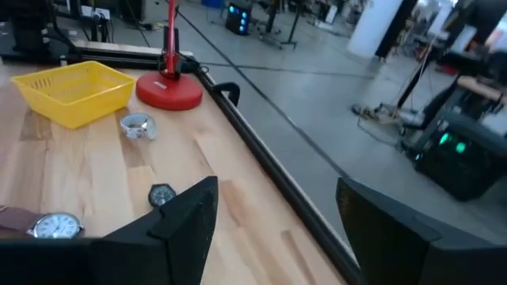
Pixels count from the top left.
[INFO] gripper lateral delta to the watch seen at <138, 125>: 22.4 cm left
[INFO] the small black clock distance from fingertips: 28.2 cm
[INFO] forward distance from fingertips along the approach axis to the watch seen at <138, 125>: 35.7 cm
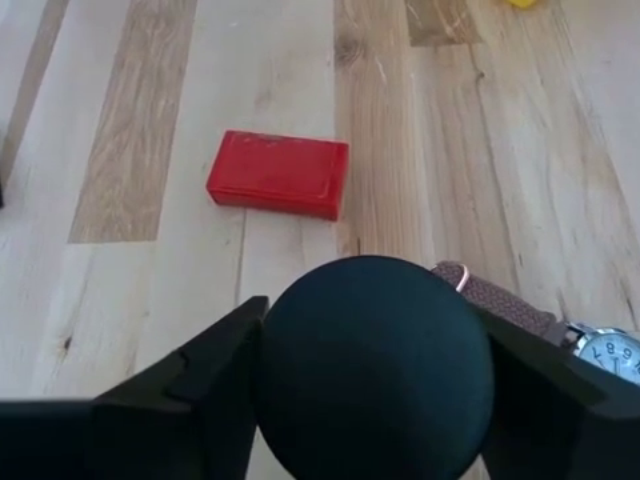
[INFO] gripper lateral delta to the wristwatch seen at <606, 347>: 9.3 cm right
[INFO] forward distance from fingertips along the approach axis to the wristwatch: 3.6 cm
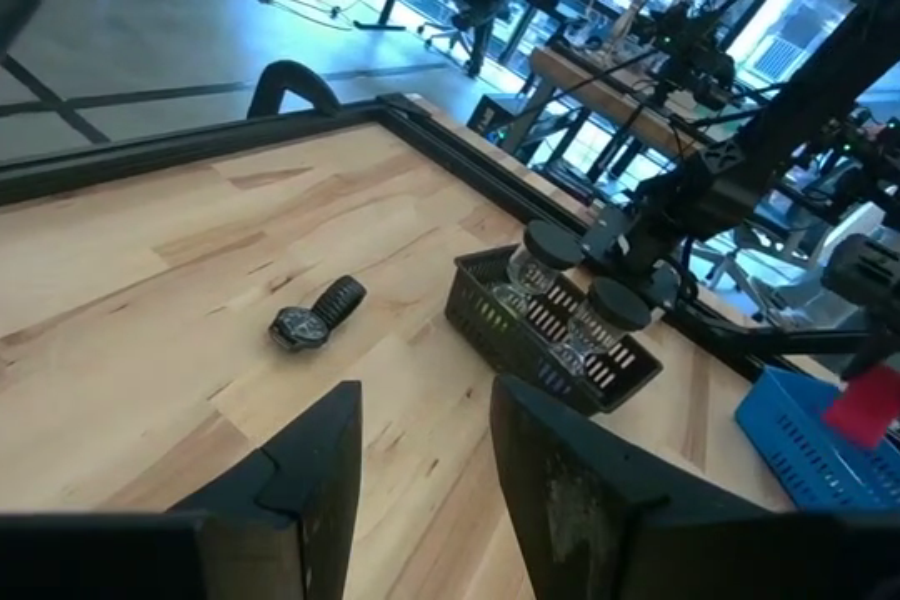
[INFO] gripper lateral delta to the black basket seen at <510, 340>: 8.3 cm right
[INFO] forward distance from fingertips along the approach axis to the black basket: 27.0 cm
